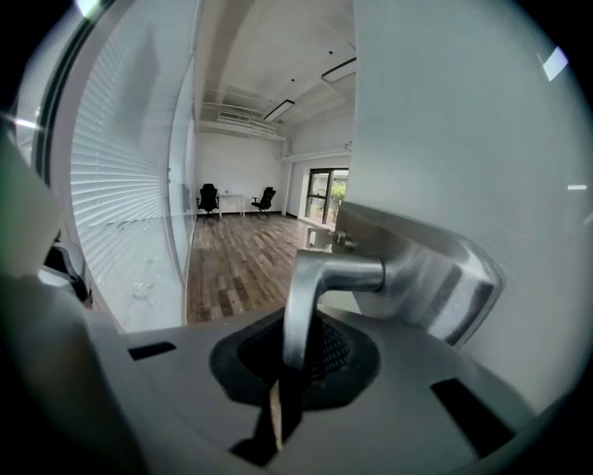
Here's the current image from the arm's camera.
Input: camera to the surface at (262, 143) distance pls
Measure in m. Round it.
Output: 4.5
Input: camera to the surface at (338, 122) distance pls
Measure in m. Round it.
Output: 2.9
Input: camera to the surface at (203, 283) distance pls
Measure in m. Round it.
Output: 1.4
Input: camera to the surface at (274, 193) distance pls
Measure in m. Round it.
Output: 5.1
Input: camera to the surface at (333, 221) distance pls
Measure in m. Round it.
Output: 4.2
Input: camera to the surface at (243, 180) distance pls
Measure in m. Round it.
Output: 4.6
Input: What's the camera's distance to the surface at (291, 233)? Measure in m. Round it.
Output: 3.5
